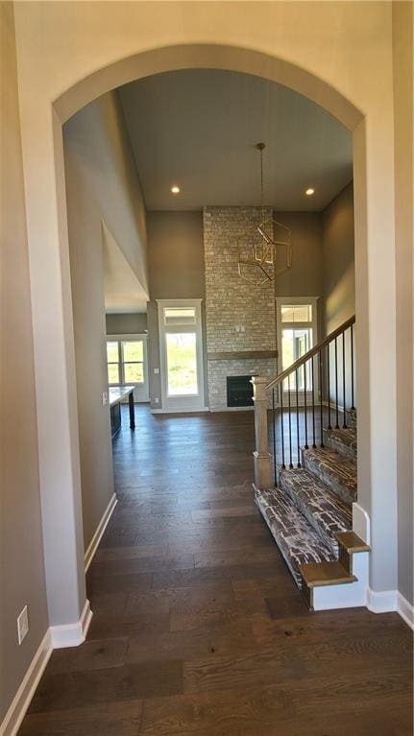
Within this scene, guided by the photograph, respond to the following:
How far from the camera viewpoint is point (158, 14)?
4.83ft

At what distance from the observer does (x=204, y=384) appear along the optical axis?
812 centimetres

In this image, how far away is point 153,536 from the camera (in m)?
2.52

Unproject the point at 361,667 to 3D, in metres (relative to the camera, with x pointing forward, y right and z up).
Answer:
(1.43, 0.69, -1.35)

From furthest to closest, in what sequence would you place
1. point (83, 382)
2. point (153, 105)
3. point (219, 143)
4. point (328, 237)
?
1. point (328, 237)
2. point (219, 143)
3. point (153, 105)
4. point (83, 382)

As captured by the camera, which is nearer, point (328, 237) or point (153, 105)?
point (153, 105)

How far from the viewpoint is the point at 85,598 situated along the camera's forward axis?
1.71 m

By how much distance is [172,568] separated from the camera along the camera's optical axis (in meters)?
2.14

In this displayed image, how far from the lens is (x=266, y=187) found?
6980 millimetres

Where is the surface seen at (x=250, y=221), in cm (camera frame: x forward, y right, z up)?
(785, 106, 361)

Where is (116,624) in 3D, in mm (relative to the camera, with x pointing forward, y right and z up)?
(1704, -482, -1369)

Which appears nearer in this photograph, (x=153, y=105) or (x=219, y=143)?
(x=153, y=105)

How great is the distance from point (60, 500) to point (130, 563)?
0.98m

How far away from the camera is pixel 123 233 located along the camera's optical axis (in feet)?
13.6

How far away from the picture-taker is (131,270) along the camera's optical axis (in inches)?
187

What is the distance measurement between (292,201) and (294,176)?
1153 mm

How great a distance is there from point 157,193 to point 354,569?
24.7 feet

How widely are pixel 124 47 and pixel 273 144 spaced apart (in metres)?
4.89

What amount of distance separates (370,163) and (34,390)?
199cm

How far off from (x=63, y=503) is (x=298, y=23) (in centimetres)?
257

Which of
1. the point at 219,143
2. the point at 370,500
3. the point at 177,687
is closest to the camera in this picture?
the point at 177,687

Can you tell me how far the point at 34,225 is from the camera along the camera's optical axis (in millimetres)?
1479
